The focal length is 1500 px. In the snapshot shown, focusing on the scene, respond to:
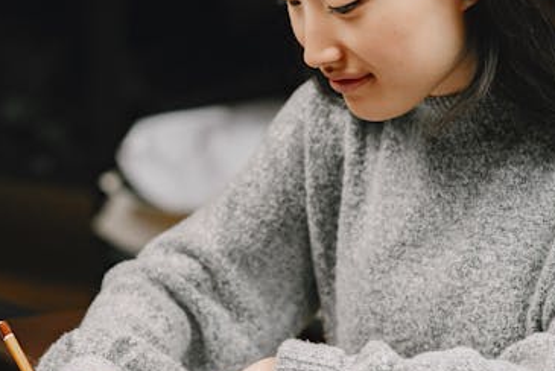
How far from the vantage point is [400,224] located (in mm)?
1444

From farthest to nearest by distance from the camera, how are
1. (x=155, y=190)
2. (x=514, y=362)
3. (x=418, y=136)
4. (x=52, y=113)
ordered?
(x=52, y=113), (x=155, y=190), (x=418, y=136), (x=514, y=362)

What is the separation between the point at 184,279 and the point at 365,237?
18 centimetres

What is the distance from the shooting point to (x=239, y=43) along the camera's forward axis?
3.20m

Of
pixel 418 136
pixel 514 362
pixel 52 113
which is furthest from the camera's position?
pixel 52 113

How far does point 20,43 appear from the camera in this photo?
3.32 m

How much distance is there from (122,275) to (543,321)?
1.35 ft

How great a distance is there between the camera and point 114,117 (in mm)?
3015

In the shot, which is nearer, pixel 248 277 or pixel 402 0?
pixel 402 0

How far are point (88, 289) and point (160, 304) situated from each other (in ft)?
6.97

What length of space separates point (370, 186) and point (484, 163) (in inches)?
5.5

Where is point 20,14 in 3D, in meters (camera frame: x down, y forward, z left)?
(-0.40, 3.51, 0.60)

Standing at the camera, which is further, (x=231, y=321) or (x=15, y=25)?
(x=15, y=25)

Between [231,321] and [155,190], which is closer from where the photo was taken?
[231,321]

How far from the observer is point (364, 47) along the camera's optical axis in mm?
1254

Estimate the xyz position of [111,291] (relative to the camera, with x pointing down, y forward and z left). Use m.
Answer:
(0.10, 1.45, 0.16)

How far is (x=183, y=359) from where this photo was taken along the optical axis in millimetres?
1463

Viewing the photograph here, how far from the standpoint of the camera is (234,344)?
58.4 inches

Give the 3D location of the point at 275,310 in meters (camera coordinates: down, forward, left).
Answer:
(0.13, 1.54, 0.00)

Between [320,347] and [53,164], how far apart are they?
199cm

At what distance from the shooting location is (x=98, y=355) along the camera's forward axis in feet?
4.33

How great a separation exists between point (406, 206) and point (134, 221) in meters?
1.32

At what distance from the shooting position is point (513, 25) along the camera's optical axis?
1294 mm
